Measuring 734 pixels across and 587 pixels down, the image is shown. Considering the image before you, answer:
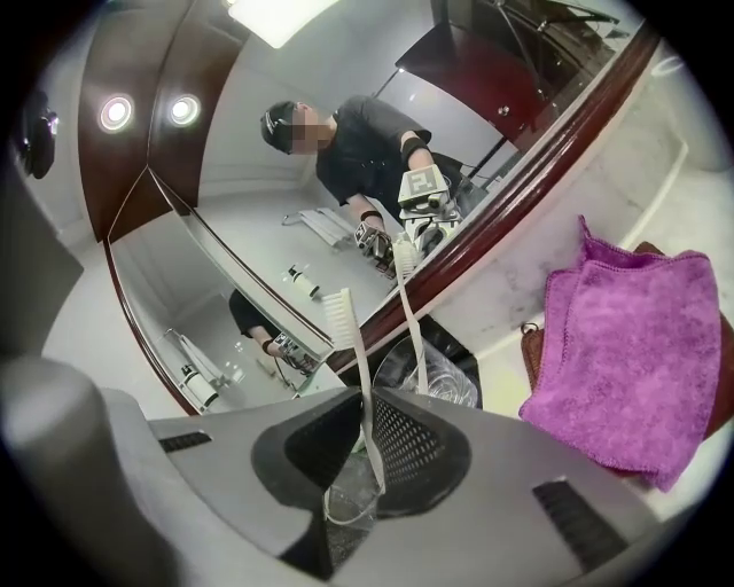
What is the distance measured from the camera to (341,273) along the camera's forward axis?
1.050 metres

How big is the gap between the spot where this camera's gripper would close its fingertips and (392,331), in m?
0.112

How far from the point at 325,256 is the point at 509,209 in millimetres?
1052

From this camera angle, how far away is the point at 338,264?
1.097m

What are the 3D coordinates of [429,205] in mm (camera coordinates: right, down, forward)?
(110, -170, 285)

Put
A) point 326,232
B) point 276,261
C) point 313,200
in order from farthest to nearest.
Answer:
point 313,200 > point 326,232 > point 276,261

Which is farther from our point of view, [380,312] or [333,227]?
[333,227]

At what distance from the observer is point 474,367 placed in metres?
0.186

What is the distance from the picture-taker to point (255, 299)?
0.322 m

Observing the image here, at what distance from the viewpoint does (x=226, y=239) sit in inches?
27.39

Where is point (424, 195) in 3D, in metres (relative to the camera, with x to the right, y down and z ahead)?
(0.102, -0.188, 0.280)

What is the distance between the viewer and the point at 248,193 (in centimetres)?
100.6

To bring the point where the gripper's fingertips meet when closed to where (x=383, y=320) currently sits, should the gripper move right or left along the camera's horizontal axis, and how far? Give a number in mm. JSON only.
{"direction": "right", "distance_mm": 25}

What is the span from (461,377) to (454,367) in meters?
0.014

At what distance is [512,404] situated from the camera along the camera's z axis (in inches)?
4.51

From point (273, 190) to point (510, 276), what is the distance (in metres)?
1.684

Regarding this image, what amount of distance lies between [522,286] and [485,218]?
0.075 m

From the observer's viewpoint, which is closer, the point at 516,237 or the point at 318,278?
the point at 516,237

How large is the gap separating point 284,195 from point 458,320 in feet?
5.374

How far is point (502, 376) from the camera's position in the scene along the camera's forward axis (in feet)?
0.469

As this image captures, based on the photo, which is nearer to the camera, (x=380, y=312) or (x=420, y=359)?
(x=420, y=359)

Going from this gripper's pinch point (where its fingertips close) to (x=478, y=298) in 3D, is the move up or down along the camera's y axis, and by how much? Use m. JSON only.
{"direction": "up", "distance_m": 0.053}

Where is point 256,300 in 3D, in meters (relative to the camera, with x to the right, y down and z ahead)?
(-0.234, 0.005, 0.322)

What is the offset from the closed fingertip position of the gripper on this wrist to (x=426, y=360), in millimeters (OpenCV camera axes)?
(62, 7, 50)

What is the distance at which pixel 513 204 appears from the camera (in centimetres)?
10.8

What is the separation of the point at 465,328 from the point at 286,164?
5.939 ft

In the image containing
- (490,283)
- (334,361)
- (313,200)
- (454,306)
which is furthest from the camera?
(313,200)
